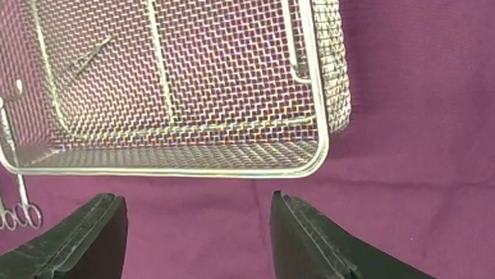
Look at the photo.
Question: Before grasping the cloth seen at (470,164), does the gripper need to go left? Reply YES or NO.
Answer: NO

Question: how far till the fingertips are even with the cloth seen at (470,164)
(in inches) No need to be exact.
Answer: about 4 in

